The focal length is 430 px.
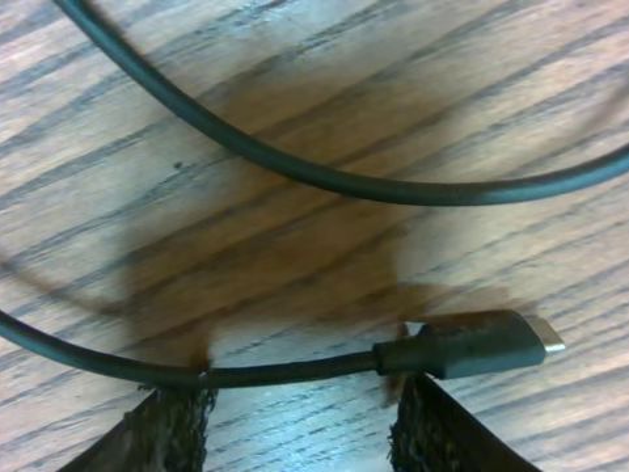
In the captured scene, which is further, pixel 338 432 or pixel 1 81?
pixel 338 432

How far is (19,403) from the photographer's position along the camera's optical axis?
0.10 meters

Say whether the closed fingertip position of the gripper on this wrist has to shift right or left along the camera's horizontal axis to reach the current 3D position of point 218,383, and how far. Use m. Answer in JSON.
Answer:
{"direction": "left", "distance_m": 0.020}

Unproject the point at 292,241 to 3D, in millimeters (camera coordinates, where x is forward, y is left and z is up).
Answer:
(88, 5, -1)

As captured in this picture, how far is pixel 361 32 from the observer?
7.8cm

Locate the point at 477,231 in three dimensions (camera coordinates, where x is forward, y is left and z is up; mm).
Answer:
(90, -35, 1)

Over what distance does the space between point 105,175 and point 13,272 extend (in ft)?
0.10

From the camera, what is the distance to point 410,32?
78 millimetres

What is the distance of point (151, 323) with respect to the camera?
0.301 feet

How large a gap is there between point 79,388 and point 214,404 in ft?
0.10

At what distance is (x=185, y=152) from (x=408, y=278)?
5.3 cm

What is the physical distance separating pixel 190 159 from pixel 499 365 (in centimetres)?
7.7

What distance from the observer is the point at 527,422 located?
0.11m

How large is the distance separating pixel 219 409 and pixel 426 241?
0.06 metres

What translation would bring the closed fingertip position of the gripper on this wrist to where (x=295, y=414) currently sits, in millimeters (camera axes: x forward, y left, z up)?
(6, 3, -8)

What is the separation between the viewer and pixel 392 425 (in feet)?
0.34

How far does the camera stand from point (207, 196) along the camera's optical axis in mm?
85

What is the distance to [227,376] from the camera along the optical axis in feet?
0.30

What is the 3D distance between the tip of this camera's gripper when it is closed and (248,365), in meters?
0.01

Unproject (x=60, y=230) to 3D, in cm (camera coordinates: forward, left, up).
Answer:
(8.5, 5.1, 0.1)

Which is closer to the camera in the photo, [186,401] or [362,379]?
[186,401]

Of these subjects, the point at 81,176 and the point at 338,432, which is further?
the point at 338,432

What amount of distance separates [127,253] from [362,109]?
5.6 cm

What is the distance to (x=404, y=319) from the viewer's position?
9.5cm

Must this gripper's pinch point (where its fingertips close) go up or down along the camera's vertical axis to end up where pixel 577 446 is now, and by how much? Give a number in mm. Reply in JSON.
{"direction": "down", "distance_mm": 19}
